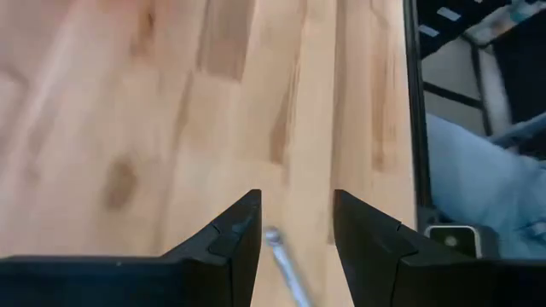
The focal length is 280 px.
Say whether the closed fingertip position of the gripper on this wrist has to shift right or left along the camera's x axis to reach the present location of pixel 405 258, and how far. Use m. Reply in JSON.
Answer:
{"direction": "right", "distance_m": 0.018}

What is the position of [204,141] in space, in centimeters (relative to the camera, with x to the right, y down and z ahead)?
(-5.3, -1.1, 20.9)

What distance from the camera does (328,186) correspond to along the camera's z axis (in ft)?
0.775

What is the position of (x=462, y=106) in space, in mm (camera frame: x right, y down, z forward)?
(1173, -309, 1707)

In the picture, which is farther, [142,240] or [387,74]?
[387,74]

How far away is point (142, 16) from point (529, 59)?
232.7 centimetres

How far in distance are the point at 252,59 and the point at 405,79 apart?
6.99 inches

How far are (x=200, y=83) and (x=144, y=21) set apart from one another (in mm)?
65

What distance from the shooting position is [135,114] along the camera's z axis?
0.196m

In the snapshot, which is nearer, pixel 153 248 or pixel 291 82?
pixel 153 248

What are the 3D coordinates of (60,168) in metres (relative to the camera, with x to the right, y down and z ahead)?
(-0.134, 0.008, 0.172)

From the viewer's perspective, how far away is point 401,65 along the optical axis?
0.311 metres

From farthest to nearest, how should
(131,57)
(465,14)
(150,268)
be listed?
(465,14) → (131,57) → (150,268)

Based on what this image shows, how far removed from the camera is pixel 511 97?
5.913ft

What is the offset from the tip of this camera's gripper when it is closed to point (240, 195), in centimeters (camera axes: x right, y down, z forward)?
(-3.6, 1.1, 9.8)

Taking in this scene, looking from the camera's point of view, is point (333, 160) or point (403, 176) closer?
point (333, 160)

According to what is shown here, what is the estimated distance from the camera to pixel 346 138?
0.841 feet

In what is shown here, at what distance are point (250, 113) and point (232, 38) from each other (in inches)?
2.81

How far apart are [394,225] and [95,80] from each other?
0.692 ft

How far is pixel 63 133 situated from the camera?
0.177 meters

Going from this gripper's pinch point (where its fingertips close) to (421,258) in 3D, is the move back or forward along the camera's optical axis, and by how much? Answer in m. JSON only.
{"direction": "back", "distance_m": 0.052}

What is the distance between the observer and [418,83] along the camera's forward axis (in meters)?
0.313

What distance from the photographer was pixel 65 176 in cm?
17.1

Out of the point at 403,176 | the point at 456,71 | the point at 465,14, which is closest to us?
the point at 403,176

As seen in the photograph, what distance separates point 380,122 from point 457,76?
1.919m

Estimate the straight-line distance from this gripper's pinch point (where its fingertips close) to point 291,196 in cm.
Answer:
11.3

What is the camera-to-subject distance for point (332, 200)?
233 millimetres
